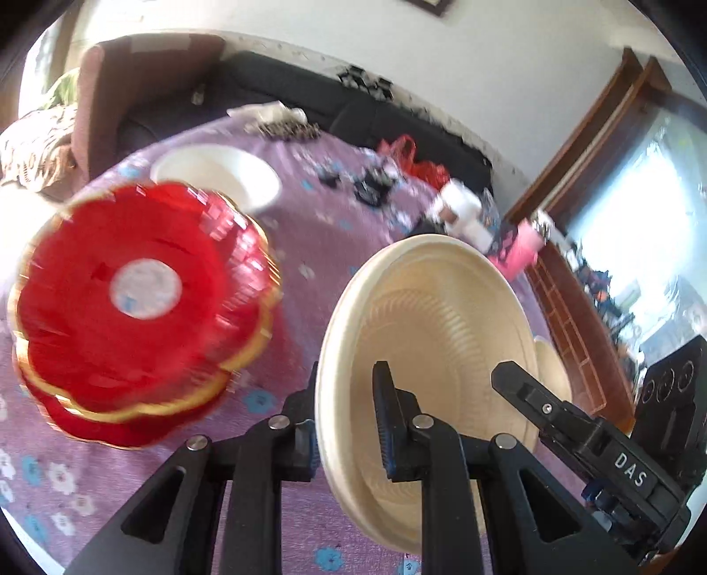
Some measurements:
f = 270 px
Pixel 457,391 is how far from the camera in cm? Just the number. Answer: 15.5
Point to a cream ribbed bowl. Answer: 442,319
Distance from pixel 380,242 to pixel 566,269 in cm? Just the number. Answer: 112.3
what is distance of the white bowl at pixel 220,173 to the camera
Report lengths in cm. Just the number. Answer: 29.9
